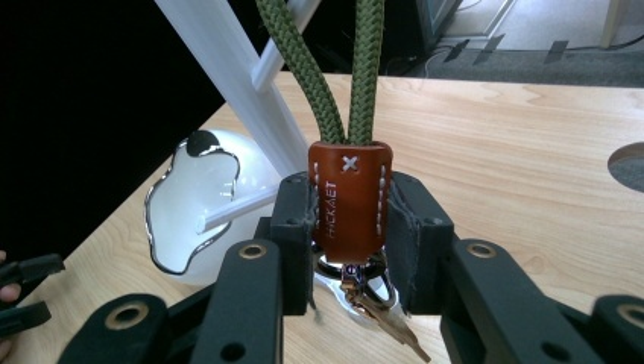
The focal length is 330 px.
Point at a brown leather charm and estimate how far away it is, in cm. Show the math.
Location: (350, 169)
Edges: (318, 203), (386, 203)
Apparent size = 386 - 318 = 68 px
Real size ≈ 1.8 cm
Depth = focal length * real size / apparent size = 330 * 1.8 / 68 = 8.7 cm
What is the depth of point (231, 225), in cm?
23.1
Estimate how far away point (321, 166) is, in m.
0.08
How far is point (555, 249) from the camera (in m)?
0.22
